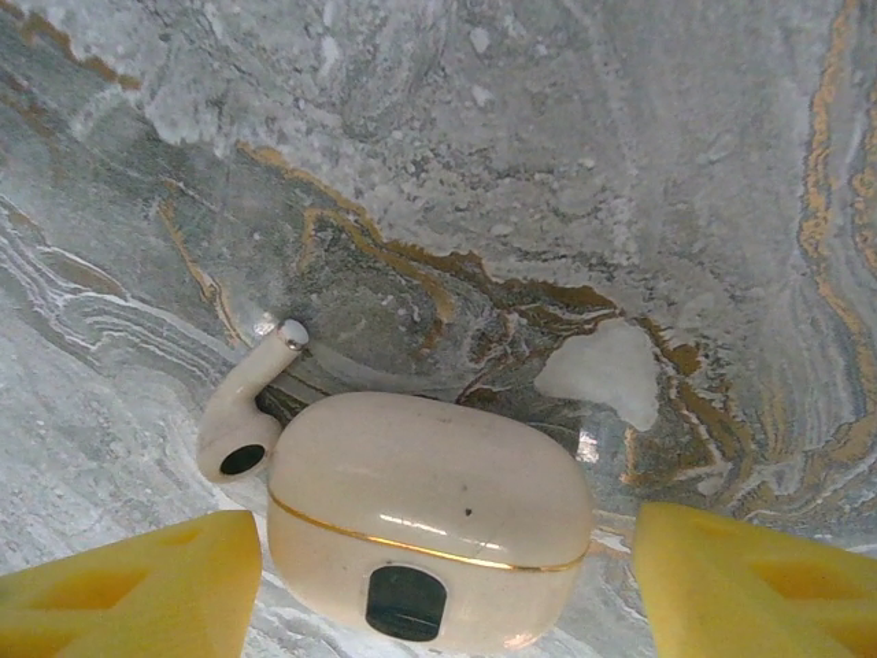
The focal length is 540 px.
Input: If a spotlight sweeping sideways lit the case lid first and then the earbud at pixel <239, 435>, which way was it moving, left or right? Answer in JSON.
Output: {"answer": "left"}
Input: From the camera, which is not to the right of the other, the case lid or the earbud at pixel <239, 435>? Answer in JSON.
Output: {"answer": "the earbud"}
